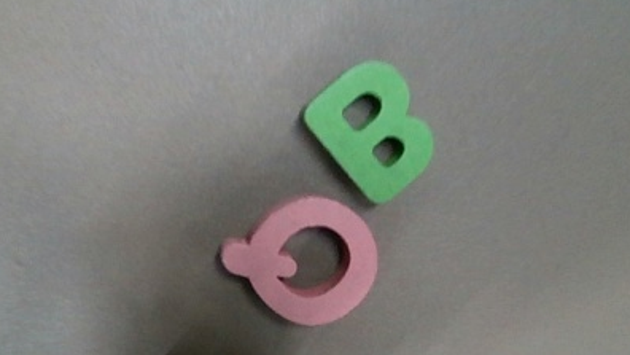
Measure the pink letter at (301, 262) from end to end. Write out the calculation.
Actual size ≈ 3.1 cm
Opposite edges: (264, 300), (353, 211)
Size in the image = √((353 - 264)² + (300 - 211)²) = 126 px
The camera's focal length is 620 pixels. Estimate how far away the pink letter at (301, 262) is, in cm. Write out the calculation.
Depth = focal length × actual size / size in the image = 620 × 3.1 / 126 = 15.3 cm
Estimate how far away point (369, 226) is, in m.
0.161
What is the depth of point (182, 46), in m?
0.149
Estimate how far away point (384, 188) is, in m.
0.151
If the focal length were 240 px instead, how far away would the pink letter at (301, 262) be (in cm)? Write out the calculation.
Depth = focal length × actual size / size in the image = 240 × 3.1 / 126 = 5.9 cm
